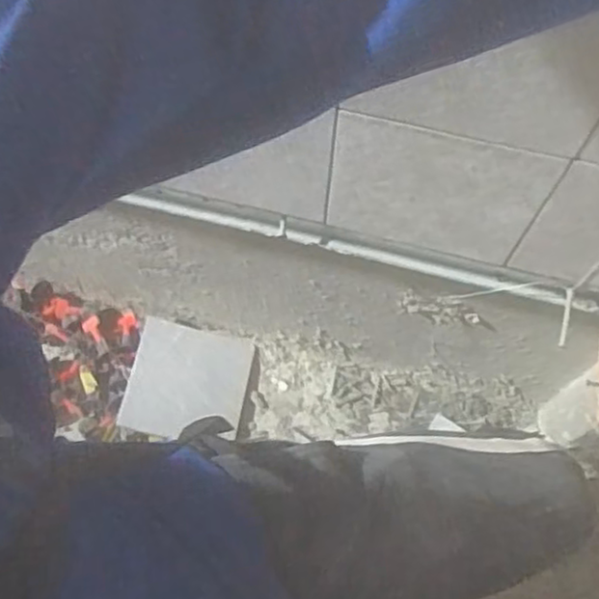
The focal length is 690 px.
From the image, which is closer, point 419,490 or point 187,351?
point 419,490

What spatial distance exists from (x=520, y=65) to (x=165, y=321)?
1.978 ft

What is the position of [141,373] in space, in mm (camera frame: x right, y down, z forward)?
(-196, 92, 861)

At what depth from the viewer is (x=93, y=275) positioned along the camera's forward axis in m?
0.83

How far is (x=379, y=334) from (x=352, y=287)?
0.11 m

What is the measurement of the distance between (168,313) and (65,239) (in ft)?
0.59

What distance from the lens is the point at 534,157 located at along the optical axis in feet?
1.40

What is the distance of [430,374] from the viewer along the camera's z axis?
33.32 inches

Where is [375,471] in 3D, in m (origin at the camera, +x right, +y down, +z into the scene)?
(0.064, 0.145, 0.586)

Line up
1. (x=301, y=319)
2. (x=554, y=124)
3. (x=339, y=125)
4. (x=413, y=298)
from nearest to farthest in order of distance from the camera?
(x=554, y=124)
(x=339, y=125)
(x=413, y=298)
(x=301, y=319)

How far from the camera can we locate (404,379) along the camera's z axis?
884 mm

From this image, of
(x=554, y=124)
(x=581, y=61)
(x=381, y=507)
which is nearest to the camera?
(x=581, y=61)

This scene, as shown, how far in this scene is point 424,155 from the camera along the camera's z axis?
0.45 meters

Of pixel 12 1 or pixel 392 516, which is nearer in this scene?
pixel 12 1

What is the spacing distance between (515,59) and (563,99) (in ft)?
0.13

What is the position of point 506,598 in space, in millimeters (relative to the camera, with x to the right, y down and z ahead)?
(239, 345, 800)

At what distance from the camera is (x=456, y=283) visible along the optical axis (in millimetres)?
603

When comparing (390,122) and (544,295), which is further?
(544,295)

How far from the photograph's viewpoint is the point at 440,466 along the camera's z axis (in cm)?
60.4

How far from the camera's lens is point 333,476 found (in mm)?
580

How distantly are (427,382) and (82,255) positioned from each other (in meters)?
0.44

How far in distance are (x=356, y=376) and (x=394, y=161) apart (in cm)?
47.5

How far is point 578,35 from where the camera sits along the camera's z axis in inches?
13.49
